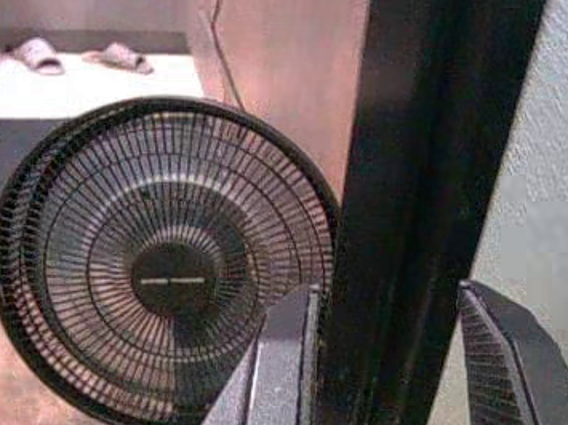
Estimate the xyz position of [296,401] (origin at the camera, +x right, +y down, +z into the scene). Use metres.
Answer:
(0.002, 0.023, 0.078)

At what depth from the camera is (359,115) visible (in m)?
0.393

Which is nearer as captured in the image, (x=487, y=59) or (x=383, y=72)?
(x=487, y=59)

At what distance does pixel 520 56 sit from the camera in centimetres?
28.5

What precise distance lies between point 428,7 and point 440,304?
0.531ft

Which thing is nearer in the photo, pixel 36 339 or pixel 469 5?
pixel 469 5

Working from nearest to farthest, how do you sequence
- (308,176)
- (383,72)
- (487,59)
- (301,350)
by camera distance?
(301,350) → (487,59) → (383,72) → (308,176)

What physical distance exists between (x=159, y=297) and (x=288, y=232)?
14.2cm

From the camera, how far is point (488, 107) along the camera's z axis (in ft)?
0.978

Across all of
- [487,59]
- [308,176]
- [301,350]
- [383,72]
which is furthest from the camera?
[308,176]

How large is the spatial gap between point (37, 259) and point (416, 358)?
39.1 cm

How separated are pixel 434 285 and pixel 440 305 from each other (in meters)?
0.015

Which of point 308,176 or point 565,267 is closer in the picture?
point 565,267

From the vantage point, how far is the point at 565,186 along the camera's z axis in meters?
0.320

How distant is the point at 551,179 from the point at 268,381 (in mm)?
273

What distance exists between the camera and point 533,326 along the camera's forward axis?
91 millimetres

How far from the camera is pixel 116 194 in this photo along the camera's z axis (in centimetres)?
62.0

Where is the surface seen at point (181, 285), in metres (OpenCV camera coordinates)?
(-0.097, 0.070, 0.629)

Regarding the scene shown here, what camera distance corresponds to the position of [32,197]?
24.09 inches

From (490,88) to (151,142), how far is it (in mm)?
389

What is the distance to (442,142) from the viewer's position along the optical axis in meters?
0.334

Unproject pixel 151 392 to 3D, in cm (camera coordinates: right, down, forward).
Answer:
(-12.9, 17.6, 64.4)

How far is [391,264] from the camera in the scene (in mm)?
390
